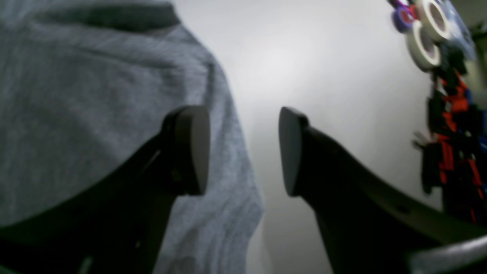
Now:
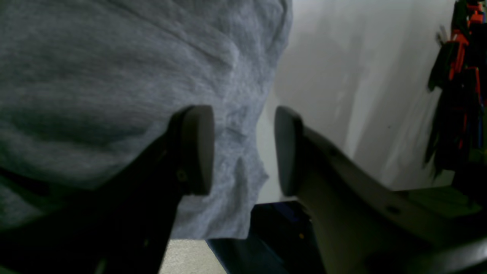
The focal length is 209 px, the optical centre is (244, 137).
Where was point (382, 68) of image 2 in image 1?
hidden
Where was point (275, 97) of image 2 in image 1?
[259, 260]
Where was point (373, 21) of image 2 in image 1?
hidden
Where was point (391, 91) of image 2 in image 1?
hidden
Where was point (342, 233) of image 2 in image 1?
on the gripper
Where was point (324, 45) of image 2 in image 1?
hidden
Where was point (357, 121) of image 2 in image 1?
hidden
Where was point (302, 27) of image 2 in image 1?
[272, 188]
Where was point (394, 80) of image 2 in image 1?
hidden
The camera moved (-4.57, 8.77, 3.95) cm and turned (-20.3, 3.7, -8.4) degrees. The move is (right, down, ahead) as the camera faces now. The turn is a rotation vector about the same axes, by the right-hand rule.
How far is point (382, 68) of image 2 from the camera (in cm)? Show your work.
Match in image 1: hidden, so can't triangulate
Depth by eye ≈ 32.0 cm
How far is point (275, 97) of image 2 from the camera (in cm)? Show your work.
Match in image 1: (259, 260)
Lens distortion: small
Corrected for the turn = (259, 260) rotated by (20.3, -3.7, 8.4) degrees = (234, 175)
Parallax in y = 175 − 97 = 78 px
Pixels from centre = 175 − 137 = 38 px
Depth = (focal length × move down − pixels from centre × move ahead) ÷ parallax = (209 × 8.77 − 38 × 3.95) ÷ 78 = (1832.93 − 150.1) ÷ 78 = 1682.83 ÷ 78 = 21.6 cm
